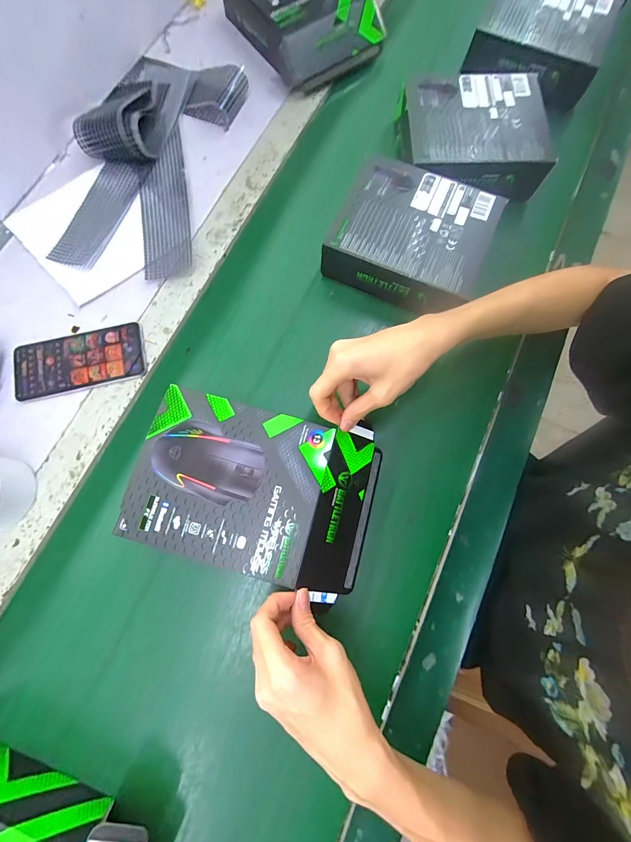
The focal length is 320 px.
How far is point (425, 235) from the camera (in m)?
0.389
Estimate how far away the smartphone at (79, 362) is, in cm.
40.1
